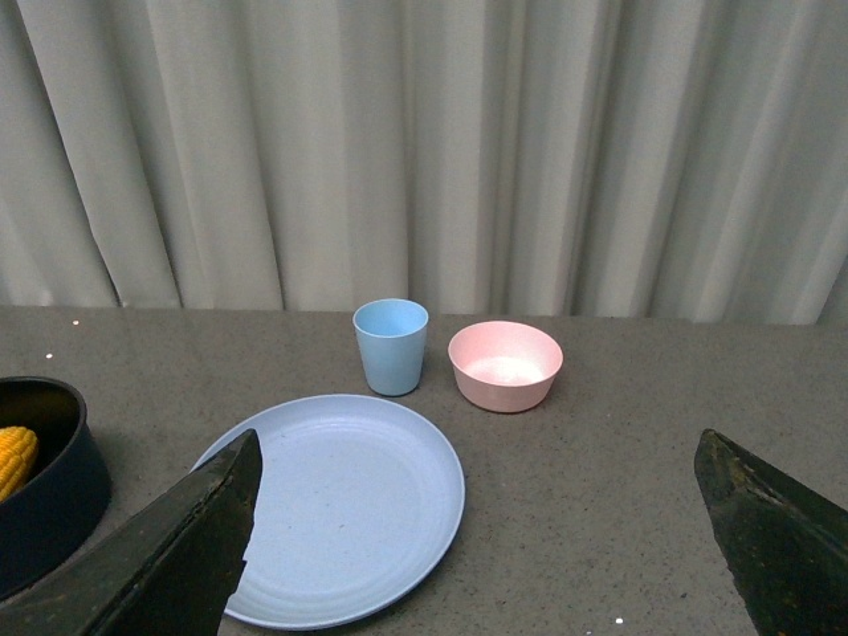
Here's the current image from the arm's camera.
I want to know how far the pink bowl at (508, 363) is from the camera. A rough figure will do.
It's roughly 60cm from the lens.

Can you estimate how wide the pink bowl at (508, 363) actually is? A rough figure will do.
Around 11cm across.

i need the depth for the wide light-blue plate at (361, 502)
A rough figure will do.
About 43cm.

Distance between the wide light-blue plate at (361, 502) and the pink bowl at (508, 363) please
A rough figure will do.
Somewhere around 25cm.

